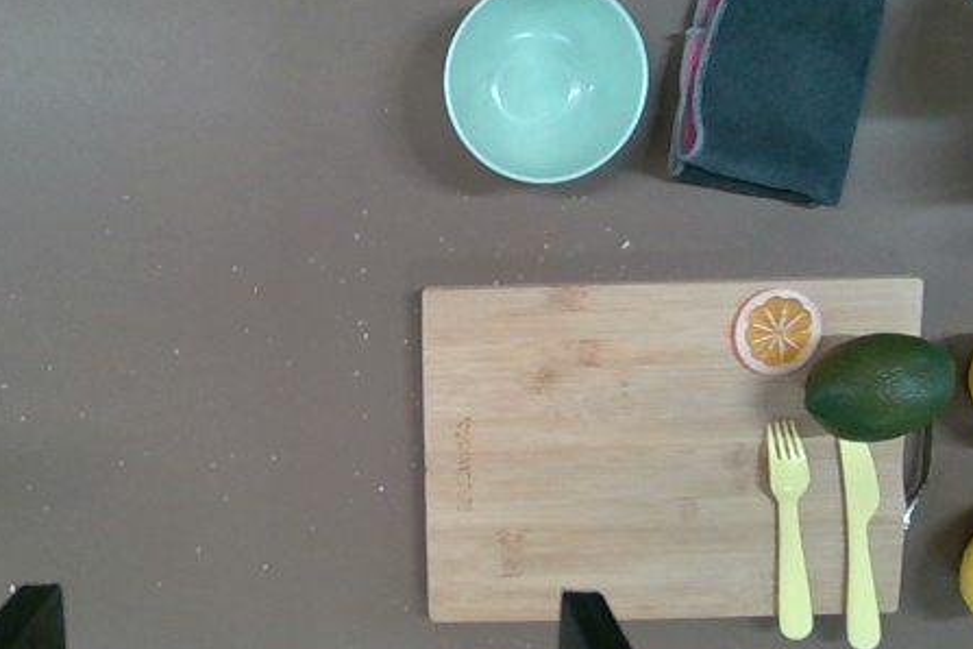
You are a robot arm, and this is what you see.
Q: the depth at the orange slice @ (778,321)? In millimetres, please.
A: 548 millimetres
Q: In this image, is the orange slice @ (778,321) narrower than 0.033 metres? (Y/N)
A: N
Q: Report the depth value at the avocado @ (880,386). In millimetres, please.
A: 500 millimetres
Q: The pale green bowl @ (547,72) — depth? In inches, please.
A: 20.8 inches
